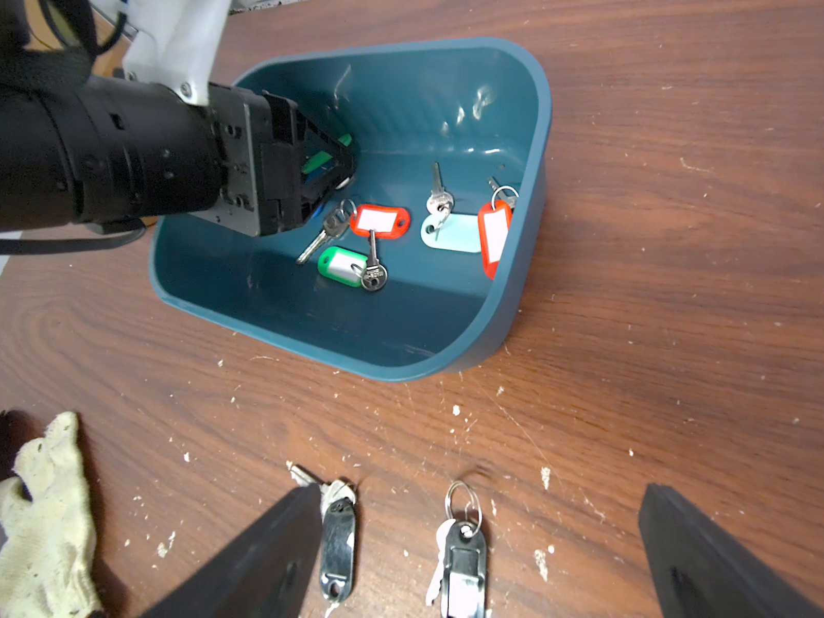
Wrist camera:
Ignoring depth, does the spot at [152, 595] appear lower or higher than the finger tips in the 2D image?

lower

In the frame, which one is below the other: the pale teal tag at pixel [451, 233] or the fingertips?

the fingertips

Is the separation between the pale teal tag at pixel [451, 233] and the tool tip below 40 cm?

yep

